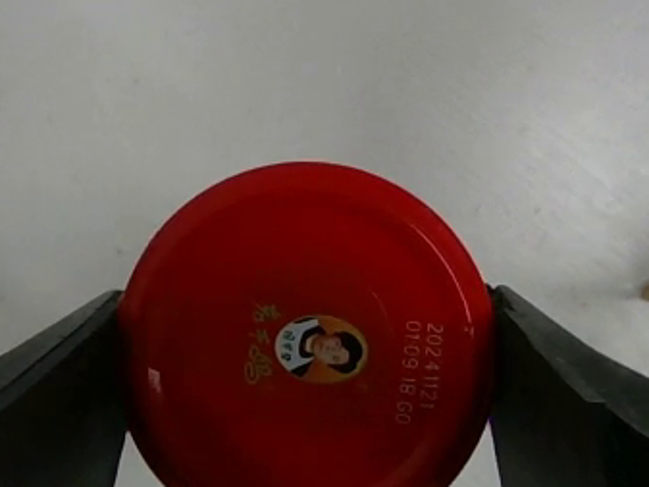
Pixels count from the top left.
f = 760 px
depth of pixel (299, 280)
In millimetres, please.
approx. 126 millimetres
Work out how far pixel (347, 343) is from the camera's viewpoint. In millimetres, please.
approx. 126 millimetres
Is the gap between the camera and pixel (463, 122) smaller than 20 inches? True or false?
true
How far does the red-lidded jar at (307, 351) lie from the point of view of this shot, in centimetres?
approx. 12.7 centimetres
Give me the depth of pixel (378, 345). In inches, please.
approx. 5.0 inches
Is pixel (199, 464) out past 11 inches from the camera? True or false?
false
